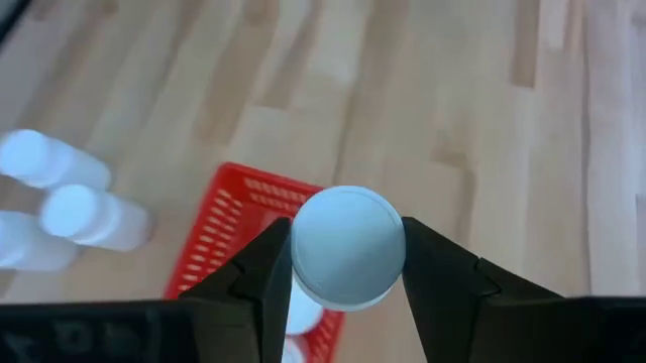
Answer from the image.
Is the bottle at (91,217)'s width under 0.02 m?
no
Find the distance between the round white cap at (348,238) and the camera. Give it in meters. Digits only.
0.097
